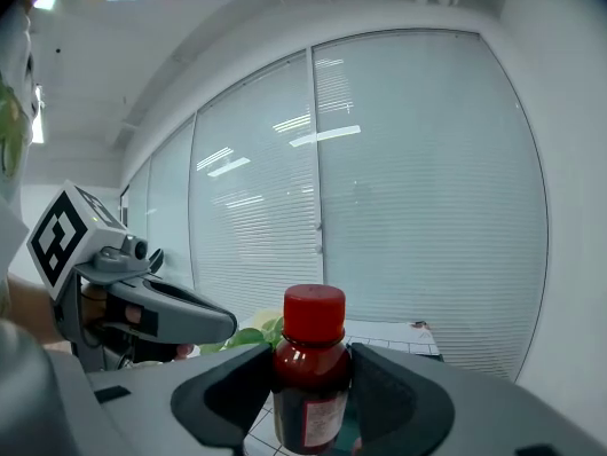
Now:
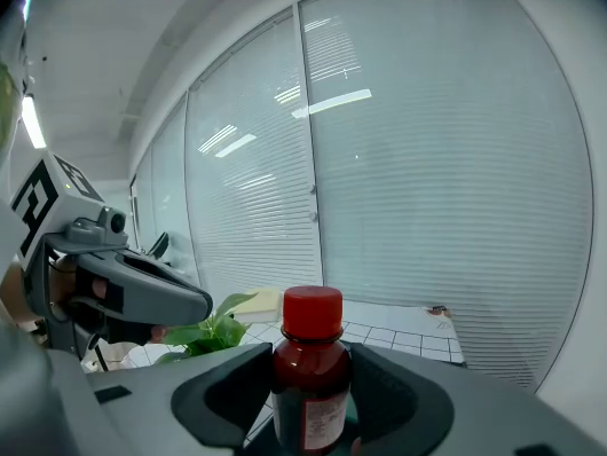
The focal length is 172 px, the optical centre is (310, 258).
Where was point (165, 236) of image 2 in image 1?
[160, 253]
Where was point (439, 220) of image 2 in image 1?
[417, 255]
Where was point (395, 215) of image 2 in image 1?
[384, 251]
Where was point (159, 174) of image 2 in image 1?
[156, 188]
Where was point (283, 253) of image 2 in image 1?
[287, 277]
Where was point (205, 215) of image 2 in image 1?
[207, 236]
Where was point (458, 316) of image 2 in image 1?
[433, 328]
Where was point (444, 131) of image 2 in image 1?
[426, 186]
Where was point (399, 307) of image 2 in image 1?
[386, 322]
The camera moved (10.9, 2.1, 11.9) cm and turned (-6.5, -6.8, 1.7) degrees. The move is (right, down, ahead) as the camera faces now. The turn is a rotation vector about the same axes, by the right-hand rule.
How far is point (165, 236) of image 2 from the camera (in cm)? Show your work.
Same point in image 1: (160, 253)
Lens distortion: too large to triangulate
Depth ≈ 137.8 cm
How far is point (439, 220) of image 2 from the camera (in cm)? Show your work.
Same point in image 1: (417, 255)
Lens distortion: too large to triangulate
Depth ≈ 44.3 cm
